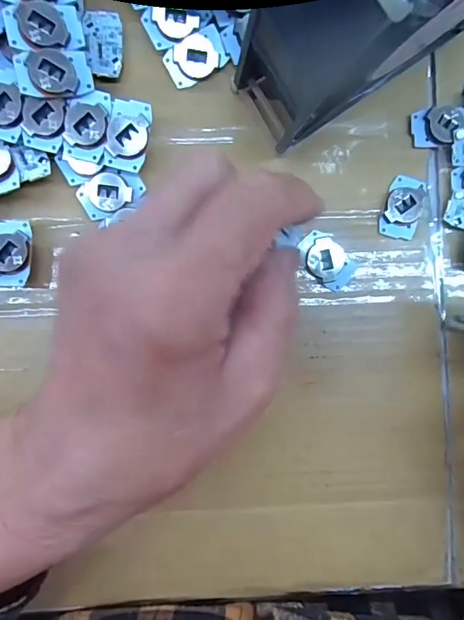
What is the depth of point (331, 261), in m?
0.201
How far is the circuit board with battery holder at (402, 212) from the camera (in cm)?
20.3
